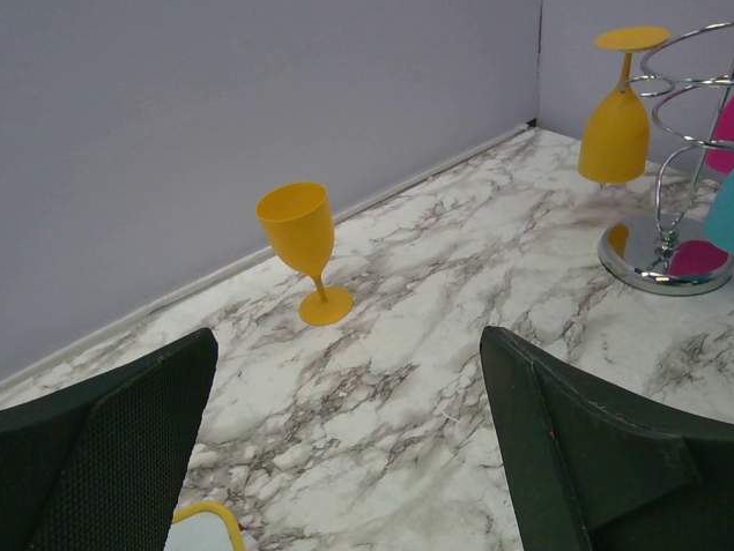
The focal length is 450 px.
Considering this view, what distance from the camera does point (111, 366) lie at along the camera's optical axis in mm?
600

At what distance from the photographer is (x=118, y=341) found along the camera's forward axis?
63.9cm

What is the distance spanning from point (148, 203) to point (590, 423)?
66.1 centimetres

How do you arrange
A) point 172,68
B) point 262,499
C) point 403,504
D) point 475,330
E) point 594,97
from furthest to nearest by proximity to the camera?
point 594,97 > point 172,68 > point 475,330 > point 262,499 > point 403,504

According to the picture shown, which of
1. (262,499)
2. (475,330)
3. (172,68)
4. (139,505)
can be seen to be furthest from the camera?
(172,68)

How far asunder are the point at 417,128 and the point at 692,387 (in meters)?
0.581

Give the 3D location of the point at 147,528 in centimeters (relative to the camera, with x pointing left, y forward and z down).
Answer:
(5.0, 10.1, 5.7)

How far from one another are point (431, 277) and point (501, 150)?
0.385 meters

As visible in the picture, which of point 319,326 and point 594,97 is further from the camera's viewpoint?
point 594,97

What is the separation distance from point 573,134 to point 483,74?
233 millimetres

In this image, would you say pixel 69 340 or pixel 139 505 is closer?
pixel 139 505

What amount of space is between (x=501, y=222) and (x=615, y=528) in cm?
65.1

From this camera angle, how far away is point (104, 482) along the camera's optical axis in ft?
0.278

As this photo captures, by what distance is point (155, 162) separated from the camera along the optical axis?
61.0 cm

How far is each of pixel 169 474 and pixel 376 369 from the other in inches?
16.22

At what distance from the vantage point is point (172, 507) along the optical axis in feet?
0.375

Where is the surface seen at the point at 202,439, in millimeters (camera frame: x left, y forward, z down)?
(177, 484, 177)

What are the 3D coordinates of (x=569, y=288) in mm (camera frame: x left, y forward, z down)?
(-251, 559, 16)

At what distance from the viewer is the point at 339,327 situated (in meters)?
0.579

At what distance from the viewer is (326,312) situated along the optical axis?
23.66 inches

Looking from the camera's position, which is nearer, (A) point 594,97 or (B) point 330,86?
(B) point 330,86

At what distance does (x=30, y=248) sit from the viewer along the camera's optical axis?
578 mm

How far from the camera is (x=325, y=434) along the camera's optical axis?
0.462 metres
